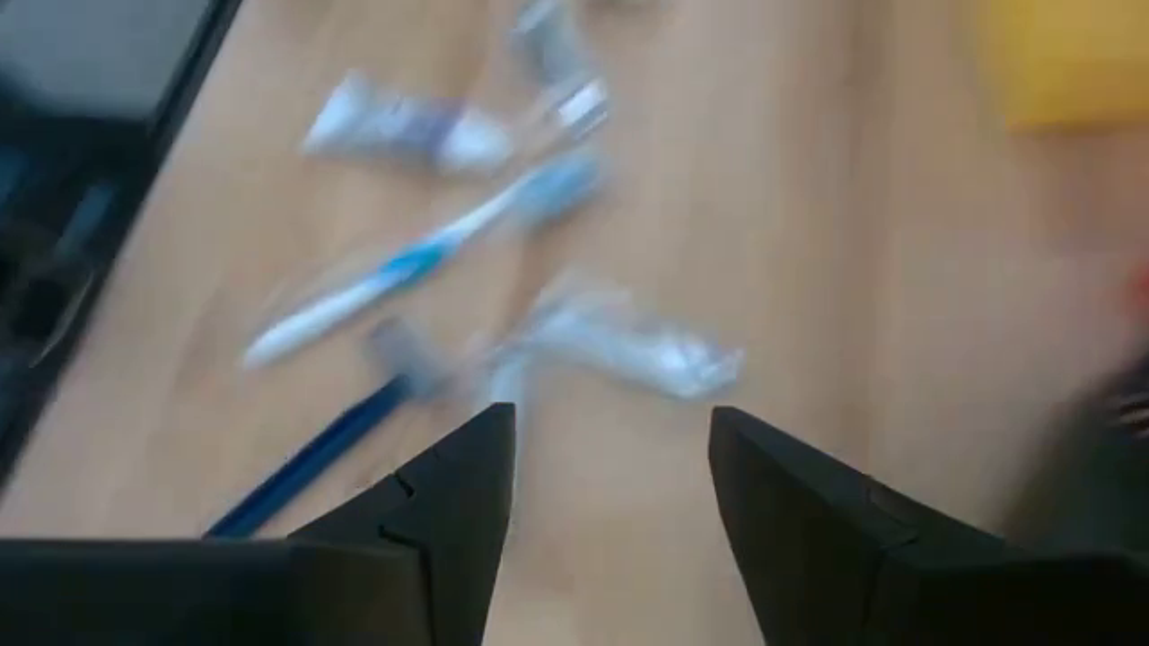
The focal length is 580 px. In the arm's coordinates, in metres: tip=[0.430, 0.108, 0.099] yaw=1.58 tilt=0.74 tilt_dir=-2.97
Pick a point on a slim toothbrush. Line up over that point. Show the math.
Slim toothbrush: pixel (422, 261)
Where the gripper would land: (642, 484)
Gap right in the image ≈ -0.086 m
Gap up in the image ≈ 0.090 m
Image right, in the arm's axes = (cos(yaw), sin(yaw)) = (cos(1.58), sin(1.58)) = (-0.009, 1.000)
Image up, in the arm's axes = (-sin(yaw), cos(yaw)) = (-1.000, -0.009)
Move = gap right * image right + gap up * image up = -0.086 * (-0.009, 1.000) + 0.090 * (-1.000, -0.009) = (-0.089, -0.087) m
Target = tip + move = (0.430, 0.108) + (-0.089, -0.087) = (0.341, 0.021) m
Length of the move = sqrt((-0.089)^2 + (-0.087)^2) = 0.124 m
Lined up already (within 0.02 m)? 0.124 >= 0.02, so no
